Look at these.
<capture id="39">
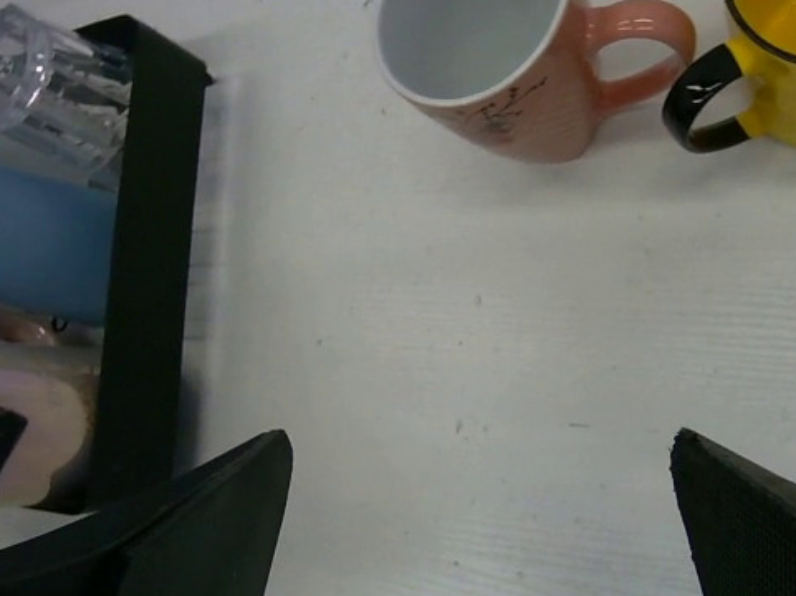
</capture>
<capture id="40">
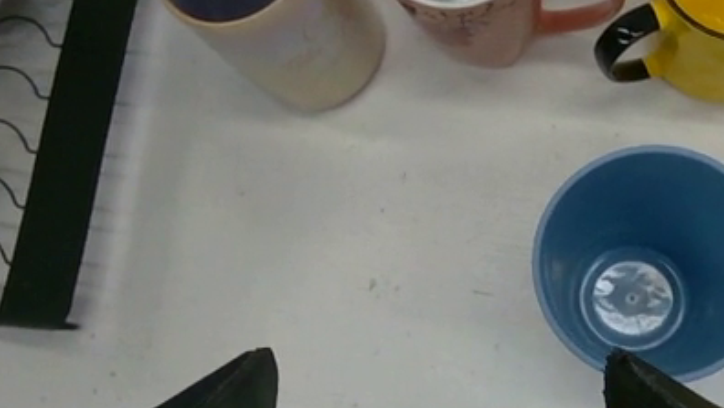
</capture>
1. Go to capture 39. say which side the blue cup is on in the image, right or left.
Left
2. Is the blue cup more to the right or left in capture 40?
Right
